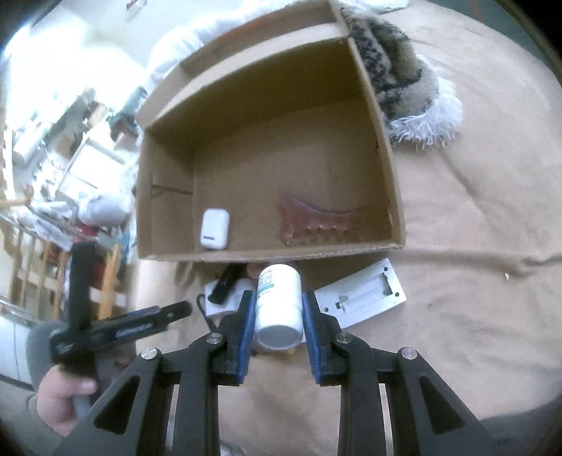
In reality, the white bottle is 2.4 centimeters wide.
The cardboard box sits 11.5 centimeters from the camera.
